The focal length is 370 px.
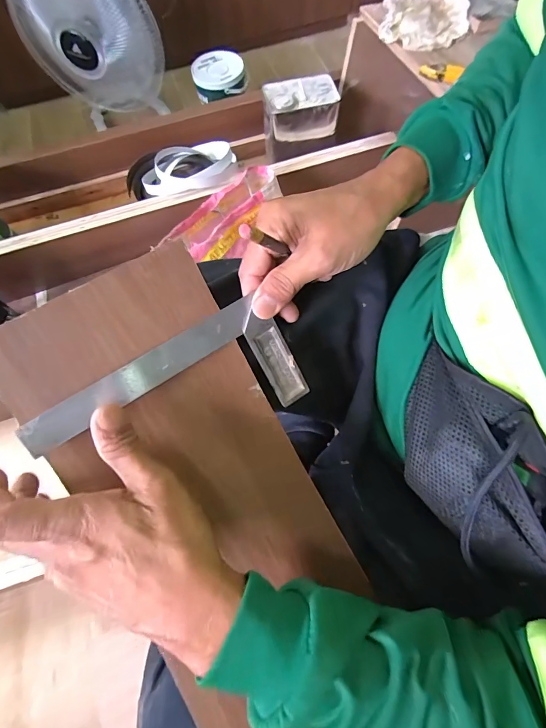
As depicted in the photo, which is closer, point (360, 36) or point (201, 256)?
point (201, 256)

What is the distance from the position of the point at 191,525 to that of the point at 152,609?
0.158 feet

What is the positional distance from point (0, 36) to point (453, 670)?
5.780ft

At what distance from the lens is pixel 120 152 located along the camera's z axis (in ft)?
2.83

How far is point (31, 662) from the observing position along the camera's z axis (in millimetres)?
615

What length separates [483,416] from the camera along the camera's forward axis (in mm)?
288

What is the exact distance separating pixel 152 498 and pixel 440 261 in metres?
0.33

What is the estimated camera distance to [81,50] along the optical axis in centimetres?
91.4

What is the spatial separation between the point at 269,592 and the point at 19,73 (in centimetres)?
168.6

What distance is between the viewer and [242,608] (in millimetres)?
231

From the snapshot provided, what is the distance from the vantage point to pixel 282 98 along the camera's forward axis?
0.73 meters

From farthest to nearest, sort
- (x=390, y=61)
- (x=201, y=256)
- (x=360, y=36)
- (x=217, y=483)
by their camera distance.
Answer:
(x=390, y=61) → (x=360, y=36) → (x=201, y=256) → (x=217, y=483)

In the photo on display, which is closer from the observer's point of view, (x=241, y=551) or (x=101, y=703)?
(x=241, y=551)

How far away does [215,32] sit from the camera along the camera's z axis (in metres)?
1.28

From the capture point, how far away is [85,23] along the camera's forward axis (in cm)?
91.1

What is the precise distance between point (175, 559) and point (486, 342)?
0.824ft

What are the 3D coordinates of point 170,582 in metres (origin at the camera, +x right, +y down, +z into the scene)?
(-0.061, 0.126, 0.231)

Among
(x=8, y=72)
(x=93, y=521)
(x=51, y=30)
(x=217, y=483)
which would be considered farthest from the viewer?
(x=8, y=72)

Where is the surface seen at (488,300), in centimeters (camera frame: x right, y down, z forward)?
(15.5, -4.9, 26.7)

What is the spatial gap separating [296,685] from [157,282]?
10.38 inches

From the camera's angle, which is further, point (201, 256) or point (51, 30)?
point (51, 30)

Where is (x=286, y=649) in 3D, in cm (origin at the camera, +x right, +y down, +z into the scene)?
(0.7, 15.9, 22.6)

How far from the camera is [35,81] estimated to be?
45.27 inches
